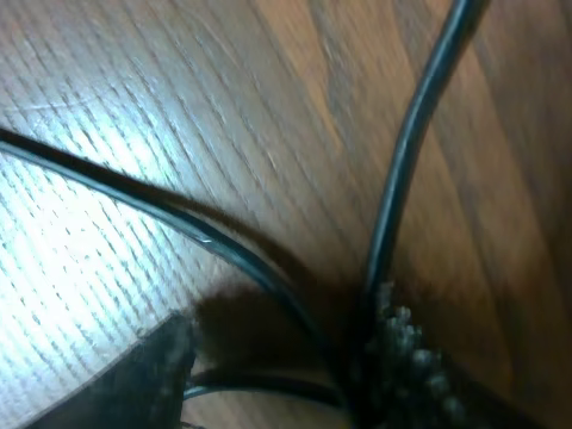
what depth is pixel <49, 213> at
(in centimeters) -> 9.7 cm.
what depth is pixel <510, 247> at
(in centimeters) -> 8.9 cm.
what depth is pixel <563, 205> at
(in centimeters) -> 8.7 cm.
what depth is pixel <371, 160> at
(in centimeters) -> 8.8 cm.
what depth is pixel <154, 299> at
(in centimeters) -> 9.8 cm.
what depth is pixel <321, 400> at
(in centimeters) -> 9.7 cm.
